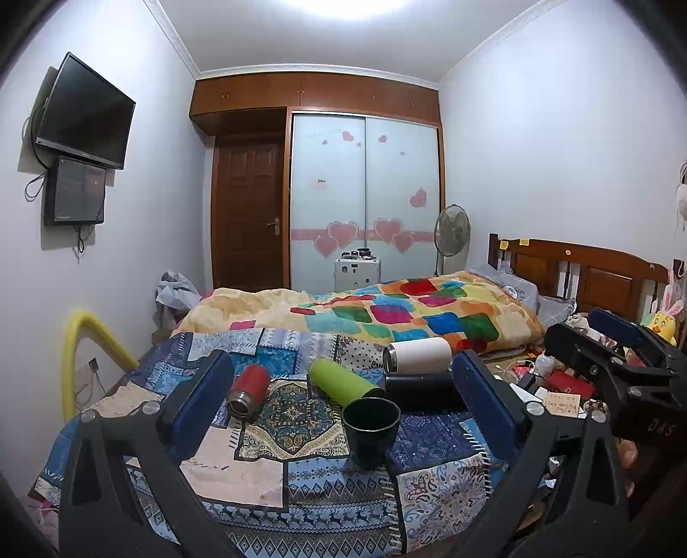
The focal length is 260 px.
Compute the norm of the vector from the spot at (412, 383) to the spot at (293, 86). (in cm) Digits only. 264
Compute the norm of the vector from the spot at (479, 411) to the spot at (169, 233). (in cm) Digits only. 238
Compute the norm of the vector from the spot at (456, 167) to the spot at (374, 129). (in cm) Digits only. 87
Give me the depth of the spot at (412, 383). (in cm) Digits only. 42
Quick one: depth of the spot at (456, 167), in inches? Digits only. 87
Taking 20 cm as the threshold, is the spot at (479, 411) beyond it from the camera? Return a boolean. False
